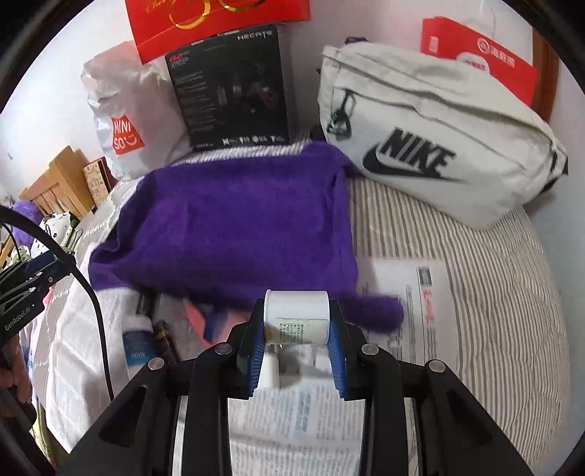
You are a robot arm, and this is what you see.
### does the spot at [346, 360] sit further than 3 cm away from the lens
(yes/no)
Yes

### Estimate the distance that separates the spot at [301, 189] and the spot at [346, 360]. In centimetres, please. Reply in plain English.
Roughly 25.9 cm.

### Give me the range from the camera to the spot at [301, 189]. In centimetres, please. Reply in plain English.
Estimated at 30.0 cm.

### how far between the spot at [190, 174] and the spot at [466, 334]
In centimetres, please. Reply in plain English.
Best guess: 43.6 cm.

